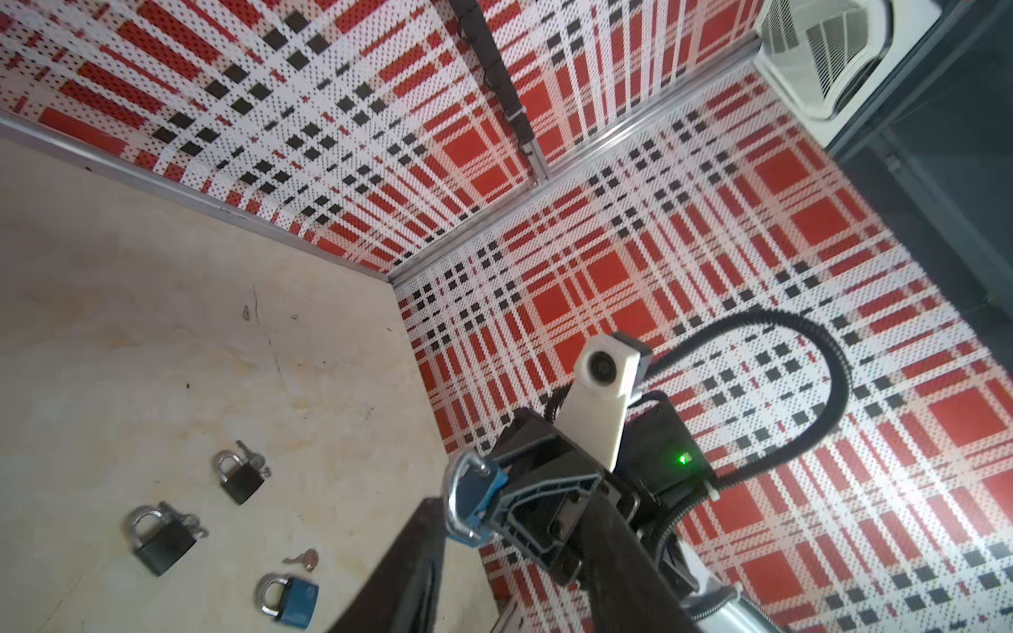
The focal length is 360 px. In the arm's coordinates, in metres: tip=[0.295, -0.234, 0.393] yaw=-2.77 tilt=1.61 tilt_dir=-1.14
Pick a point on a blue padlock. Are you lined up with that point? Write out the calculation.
Blue padlock: pixel (293, 612)
Going straight down, the gripper lands: below the picture
Offset right in the picture ≈ 0.147 m
Offset up in the picture ≈ 0.165 m
Picture right, in the arm's axes = (cos(yaw), sin(yaw)) = (cos(-2.77), sin(-2.77)) = (-0.932, -0.363)
Picture up, in the arm's axes = (-sin(yaw), cos(yaw)) = (0.363, -0.932)
Move = offset right × picture right + offset up × picture up = 0.147 × (-0.932, -0.363) + 0.165 × (0.363, -0.932) = (-0.077, -0.207) m
New position = tip + move = (0.295, -0.234) + (-0.077, -0.207) = (0.218, -0.441) m
Length of the move = √((-0.077)² + (-0.207)²) = 0.221 m
Lined up (within 0.02 m)? 0.221 ≥ 0.02, so no
